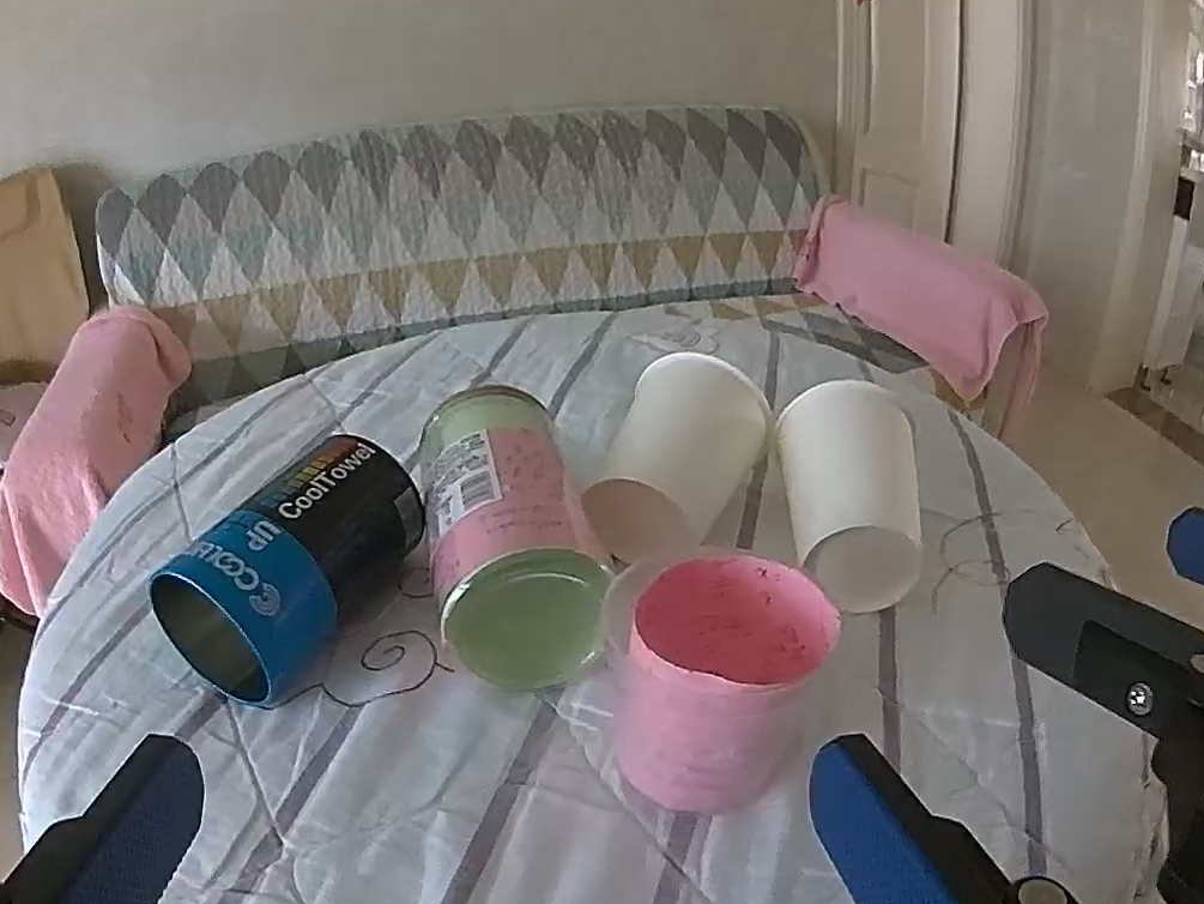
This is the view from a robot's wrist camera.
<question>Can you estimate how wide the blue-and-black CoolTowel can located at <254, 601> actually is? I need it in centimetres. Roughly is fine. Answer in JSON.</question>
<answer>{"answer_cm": 6}</answer>
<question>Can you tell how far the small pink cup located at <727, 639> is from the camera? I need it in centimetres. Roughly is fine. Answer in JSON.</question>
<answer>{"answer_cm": 22}</answer>
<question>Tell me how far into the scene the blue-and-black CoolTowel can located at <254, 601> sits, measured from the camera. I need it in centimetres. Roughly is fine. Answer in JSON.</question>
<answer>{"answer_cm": 25}</answer>
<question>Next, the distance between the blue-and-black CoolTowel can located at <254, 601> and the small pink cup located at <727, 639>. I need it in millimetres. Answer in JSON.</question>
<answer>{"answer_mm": 158}</answer>
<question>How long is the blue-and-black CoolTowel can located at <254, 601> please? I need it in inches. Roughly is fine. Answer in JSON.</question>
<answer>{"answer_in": 5}</answer>
